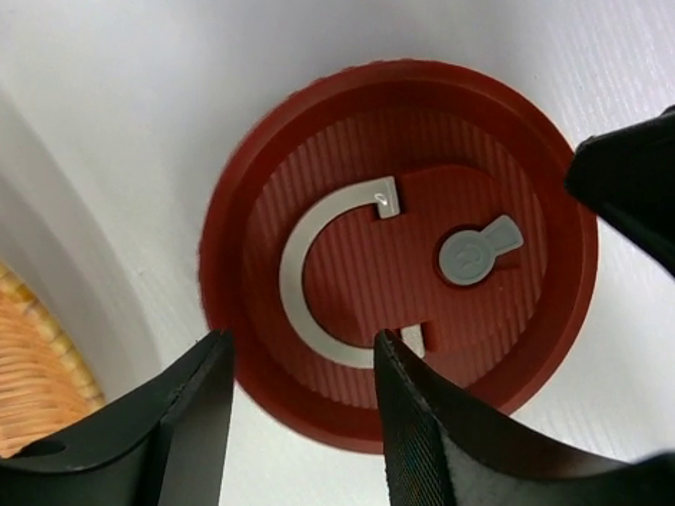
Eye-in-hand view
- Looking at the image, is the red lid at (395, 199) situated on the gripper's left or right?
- Looks like right.
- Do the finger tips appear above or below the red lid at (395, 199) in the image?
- In the image, the finger tips are below the red lid at (395, 199).
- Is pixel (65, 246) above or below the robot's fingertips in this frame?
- Pixel (65, 246) appears above the robot's fingertips in the frame.
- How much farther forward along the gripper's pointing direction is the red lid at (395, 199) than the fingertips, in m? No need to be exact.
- That'd be 0.03 m.
